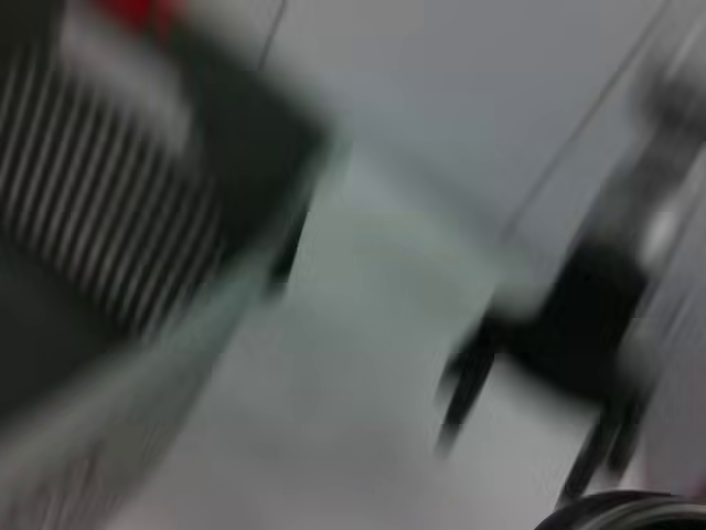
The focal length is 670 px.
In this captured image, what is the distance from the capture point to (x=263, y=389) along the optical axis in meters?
0.421

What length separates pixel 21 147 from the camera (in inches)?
15.75

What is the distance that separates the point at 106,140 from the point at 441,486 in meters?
0.296

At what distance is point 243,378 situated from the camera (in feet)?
1.378

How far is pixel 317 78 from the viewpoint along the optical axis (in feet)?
2.746

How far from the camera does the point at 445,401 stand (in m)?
0.499

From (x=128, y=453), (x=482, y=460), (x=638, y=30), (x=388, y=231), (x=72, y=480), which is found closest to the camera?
(x=72, y=480)

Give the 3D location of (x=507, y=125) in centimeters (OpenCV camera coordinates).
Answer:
(20.0, -17.8, 83.4)

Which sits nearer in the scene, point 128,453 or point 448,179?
point 128,453

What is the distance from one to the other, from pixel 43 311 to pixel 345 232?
0.284 metres

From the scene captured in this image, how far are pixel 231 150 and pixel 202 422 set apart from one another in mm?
153

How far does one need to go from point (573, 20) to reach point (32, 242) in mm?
620

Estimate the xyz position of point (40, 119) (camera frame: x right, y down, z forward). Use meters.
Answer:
(-0.175, -0.086, 0.389)

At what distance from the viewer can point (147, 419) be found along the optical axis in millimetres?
300

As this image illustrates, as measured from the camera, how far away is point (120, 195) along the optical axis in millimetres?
395

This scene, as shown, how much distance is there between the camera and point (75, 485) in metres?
0.249

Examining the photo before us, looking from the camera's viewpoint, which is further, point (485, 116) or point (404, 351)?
point (485, 116)

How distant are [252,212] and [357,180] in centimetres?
33.1

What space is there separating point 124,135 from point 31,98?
59 mm

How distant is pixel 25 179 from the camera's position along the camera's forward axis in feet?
1.341

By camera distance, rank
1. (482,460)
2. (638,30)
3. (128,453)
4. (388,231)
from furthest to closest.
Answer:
(638,30)
(388,231)
(482,460)
(128,453)

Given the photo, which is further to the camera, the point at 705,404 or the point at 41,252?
the point at 705,404

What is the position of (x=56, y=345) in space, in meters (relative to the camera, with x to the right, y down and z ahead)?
(-0.158, 0.041, 0.371)
